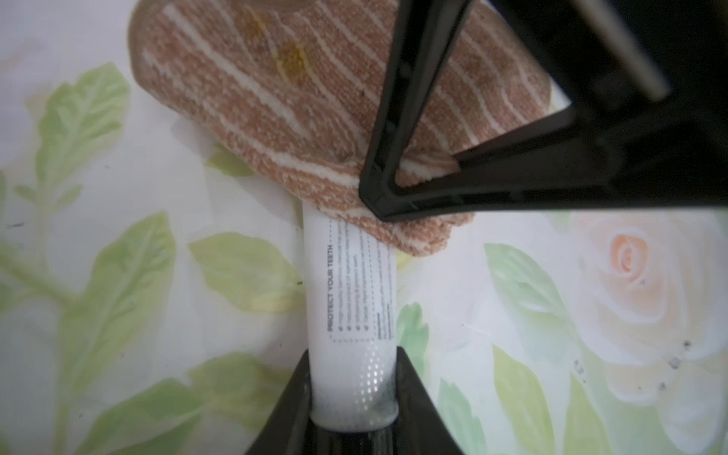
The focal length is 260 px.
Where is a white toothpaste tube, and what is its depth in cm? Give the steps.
Position in the image: (350, 261)
Edges: (307, 318), (393, 316)
Size in pixels = sqrt((393 - 307)**2 + (318 - 316)**2) = 86 px
Physical size ~ 3.0 cm
Distance = focal length * physical size / size in pixels = 260 * 3.0 / 86 = 9.1 cm
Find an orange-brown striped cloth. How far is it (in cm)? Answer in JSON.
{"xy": [274, 74], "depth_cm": 9.6}
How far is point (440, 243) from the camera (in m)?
0.096
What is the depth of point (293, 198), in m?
0.110
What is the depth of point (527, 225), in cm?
13.3
